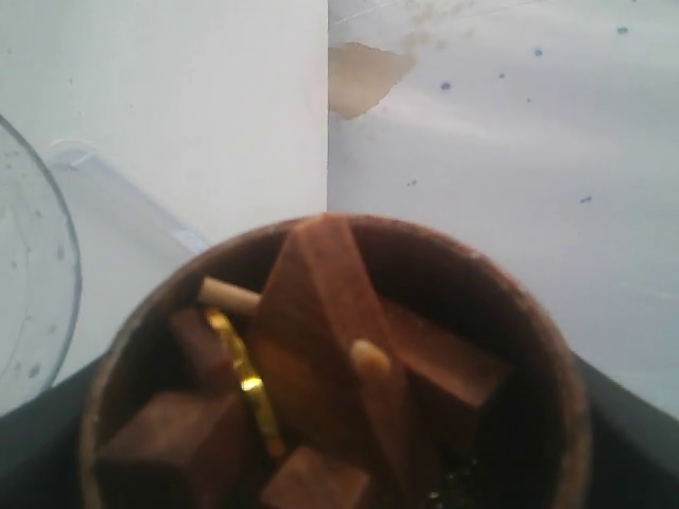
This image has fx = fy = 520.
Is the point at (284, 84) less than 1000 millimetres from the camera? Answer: Yep.
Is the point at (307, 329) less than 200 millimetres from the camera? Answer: Yep.
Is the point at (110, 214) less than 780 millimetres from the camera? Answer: Yep.
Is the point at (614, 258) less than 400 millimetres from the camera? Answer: Nope.
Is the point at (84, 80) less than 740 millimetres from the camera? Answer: Yep.
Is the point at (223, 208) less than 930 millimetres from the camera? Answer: Yep.
